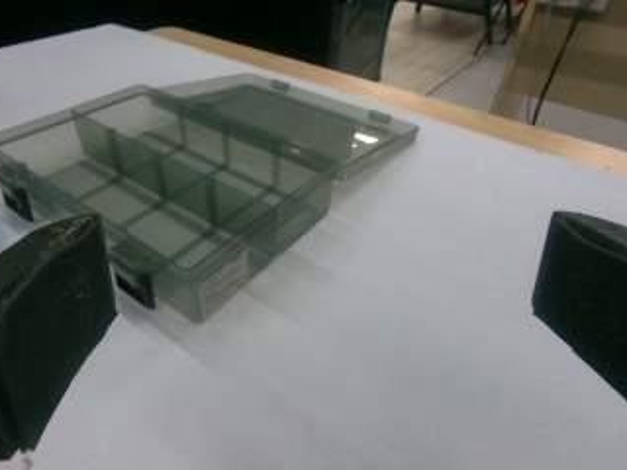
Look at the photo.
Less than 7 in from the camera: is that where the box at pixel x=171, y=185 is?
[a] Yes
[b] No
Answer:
b
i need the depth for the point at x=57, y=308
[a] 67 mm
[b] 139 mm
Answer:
a
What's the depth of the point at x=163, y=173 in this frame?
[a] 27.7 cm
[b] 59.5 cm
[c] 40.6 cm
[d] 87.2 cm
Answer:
a
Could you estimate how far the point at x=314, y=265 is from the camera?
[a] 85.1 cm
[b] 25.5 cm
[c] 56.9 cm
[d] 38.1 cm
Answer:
b
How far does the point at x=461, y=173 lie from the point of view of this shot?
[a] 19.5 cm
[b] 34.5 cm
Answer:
b
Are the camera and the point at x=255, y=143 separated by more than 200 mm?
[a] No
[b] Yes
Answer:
b
